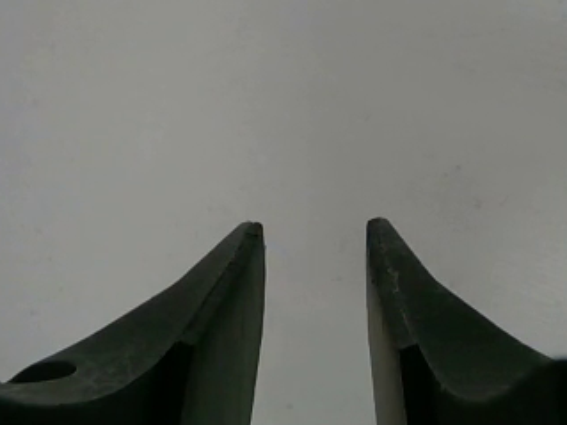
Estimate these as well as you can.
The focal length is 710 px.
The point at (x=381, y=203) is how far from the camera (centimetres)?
34.6cm
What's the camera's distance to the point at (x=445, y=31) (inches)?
12.0in
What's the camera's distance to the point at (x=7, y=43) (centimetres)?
43.2cm
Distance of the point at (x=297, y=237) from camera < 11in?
no
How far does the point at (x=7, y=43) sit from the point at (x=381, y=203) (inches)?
9.9in
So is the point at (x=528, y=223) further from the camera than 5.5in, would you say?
yes
